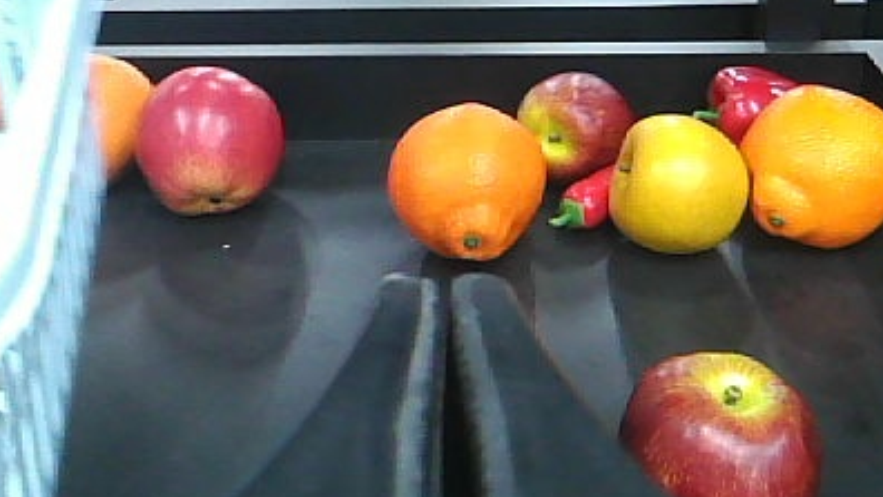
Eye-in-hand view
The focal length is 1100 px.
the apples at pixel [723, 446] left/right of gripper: Right
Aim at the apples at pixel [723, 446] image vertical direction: Down
